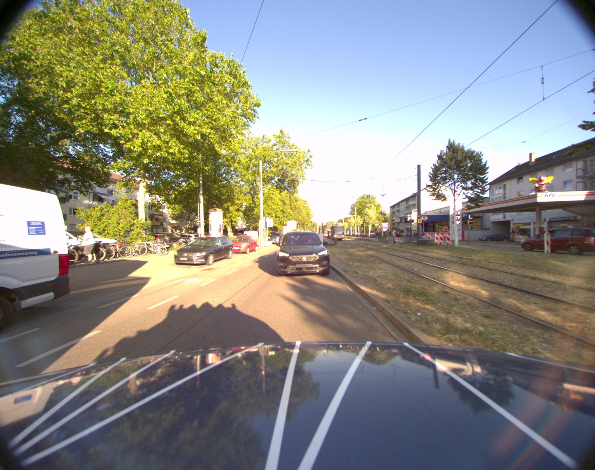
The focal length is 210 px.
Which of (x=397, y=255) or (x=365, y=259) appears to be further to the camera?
(x=397, y=255)

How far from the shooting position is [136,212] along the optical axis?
53.6 ft

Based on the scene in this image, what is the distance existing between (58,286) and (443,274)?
10.7m

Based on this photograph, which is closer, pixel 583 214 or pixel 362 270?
pixel 362 270

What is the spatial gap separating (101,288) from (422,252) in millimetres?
17629

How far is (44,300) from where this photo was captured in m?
4.03

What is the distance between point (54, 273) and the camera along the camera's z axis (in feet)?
13.8

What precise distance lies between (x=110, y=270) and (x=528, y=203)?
123 ft

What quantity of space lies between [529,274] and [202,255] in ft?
43.4

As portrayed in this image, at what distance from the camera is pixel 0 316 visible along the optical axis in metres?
3.46

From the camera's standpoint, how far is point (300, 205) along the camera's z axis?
211 ft

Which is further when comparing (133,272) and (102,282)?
(133,272)

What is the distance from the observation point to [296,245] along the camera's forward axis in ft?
26.8

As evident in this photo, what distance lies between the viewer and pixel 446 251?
14.9 meters

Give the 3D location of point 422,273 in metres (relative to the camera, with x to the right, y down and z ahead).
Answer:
(4.76, 1.37, 8.00)

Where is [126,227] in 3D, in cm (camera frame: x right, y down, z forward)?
(-1166, -66, 1417)

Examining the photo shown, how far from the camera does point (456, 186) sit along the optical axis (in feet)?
49.8

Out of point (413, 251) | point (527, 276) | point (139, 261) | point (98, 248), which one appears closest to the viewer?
point (527, 276)

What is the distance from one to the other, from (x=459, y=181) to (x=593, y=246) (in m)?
7.26

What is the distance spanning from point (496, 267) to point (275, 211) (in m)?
51.8

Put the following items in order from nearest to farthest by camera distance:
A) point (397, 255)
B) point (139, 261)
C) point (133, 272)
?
1. point (133, 272)
2. point (139, 261)
3. point (397, 255)

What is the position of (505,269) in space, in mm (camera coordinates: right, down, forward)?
(8286, 1278, 8364)

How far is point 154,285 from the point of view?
24.1ft
